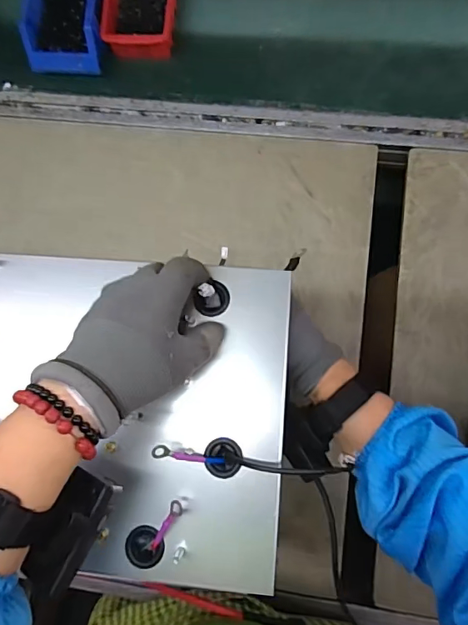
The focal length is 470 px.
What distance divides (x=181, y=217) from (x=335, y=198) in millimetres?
218

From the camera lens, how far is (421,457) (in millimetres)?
348

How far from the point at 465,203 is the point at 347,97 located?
22.3 centimetres

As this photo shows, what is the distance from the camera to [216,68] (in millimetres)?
672

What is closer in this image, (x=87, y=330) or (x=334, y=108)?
(x=87, y=330)

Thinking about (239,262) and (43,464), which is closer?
(43,464)

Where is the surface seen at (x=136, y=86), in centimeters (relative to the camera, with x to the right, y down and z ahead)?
(-14.7, -34.0, 68.4)

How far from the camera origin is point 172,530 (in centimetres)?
37.1

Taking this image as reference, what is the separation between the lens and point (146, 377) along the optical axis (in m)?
0.287

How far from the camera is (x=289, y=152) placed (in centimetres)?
65.7

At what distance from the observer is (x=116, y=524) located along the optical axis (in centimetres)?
36.7

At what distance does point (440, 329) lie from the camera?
62.1 cm

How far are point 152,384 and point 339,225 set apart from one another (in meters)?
0.433

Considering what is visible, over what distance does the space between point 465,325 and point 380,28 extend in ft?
1.447

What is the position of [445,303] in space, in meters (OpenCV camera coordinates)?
(0.278, -0.012, 0.622)

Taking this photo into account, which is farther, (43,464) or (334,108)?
(334,108)

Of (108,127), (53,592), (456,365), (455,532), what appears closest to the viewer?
(53,592)

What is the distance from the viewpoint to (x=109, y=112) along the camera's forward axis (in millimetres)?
682

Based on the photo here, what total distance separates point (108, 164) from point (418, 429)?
54.1 centimetres

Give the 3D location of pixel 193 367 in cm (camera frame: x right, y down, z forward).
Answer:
(-2.8, 3.8, 32.3)

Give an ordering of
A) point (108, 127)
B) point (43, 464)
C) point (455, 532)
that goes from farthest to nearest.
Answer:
1. point (108, 127)
2. point (455, 532)
3. point (43, 464)

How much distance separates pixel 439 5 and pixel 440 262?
375 mm

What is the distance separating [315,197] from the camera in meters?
0.648
